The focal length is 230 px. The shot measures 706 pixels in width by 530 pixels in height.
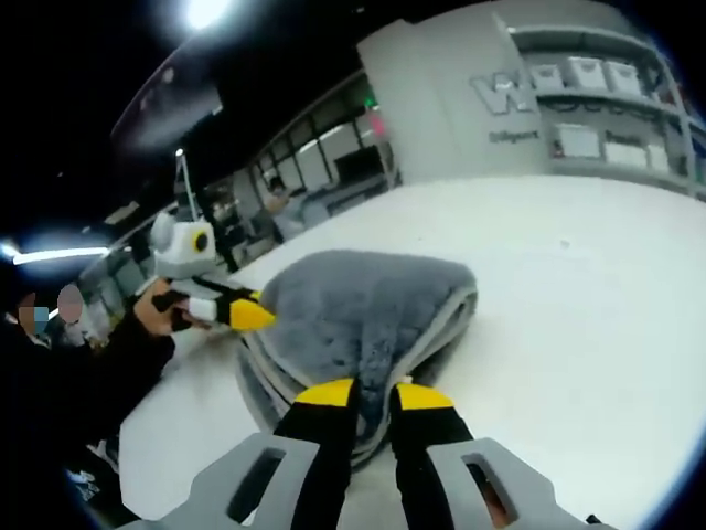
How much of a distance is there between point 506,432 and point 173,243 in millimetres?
335

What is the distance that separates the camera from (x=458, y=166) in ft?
7.37

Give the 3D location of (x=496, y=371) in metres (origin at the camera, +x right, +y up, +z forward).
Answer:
(0.088, -0.066, 0.135)

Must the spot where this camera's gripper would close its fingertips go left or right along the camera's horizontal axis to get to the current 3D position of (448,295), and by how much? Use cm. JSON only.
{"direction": "right", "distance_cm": 3.5}

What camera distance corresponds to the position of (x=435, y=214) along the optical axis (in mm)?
495

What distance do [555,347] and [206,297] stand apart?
0.31 metres

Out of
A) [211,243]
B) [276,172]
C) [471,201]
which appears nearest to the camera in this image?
[211,243]

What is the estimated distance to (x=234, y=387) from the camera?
0.639 feet

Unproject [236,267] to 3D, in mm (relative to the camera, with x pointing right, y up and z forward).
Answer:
(-464, 31, 726)

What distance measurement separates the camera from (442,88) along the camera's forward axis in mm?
1820

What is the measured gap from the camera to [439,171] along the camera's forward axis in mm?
2378

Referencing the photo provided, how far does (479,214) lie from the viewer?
41.6 cm

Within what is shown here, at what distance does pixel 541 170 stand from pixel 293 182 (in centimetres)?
486.0

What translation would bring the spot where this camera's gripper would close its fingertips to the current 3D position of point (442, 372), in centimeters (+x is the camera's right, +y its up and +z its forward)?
(4.2, -1.4, 2.5)

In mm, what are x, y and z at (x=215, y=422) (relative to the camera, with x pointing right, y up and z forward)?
(-145, -137, 153)

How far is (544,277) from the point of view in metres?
0.20

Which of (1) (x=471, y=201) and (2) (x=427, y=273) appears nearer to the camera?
(2) (x=427, y=273)

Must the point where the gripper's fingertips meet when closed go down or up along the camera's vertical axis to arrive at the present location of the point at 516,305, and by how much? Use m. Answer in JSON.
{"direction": "up", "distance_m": 0.029}

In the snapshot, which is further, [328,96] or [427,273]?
[328,96]

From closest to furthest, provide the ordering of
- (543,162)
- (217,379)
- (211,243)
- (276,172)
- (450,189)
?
(217,379)
(211,243)
(450,189)
(543,162)
(276,172)

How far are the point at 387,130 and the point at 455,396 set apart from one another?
2.87 meters

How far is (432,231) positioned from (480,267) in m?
0.17

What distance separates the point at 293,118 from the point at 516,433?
530.5 centimetres

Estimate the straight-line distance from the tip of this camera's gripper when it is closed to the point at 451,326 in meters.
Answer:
0.05

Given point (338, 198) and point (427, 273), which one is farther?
point (338, 198)

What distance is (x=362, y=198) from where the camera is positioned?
2419 millimetres

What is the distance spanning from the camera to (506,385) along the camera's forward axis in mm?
122
